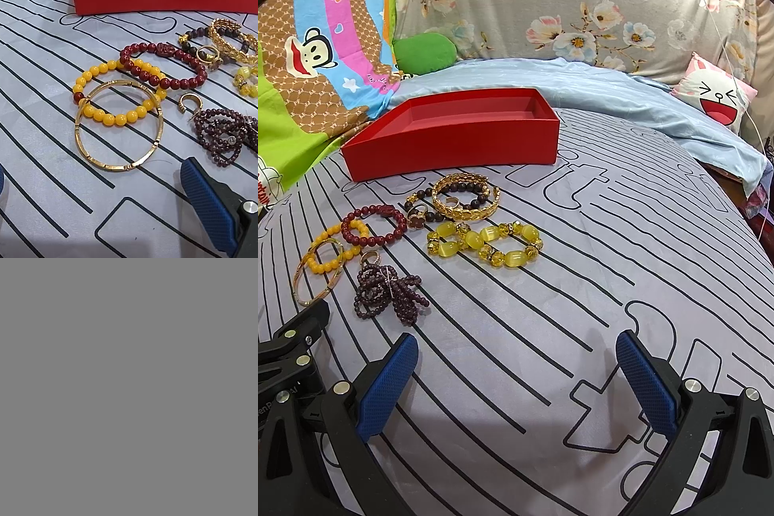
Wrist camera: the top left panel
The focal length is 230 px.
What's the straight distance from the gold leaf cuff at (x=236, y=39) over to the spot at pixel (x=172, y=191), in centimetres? Around 16.9 centimetres.
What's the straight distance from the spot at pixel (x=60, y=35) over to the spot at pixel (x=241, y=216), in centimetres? Around 20.3 centimetres.
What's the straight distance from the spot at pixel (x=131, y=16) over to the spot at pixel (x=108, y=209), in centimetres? Around 18.5 centimetres.
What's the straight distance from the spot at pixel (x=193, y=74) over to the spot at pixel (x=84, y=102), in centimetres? Around 8.9 centimetres.
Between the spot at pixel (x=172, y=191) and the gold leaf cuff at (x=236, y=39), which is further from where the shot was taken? The gold leaf cuff at (x=236, y=39) is the more distant one.
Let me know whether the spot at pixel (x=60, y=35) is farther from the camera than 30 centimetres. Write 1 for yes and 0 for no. 0
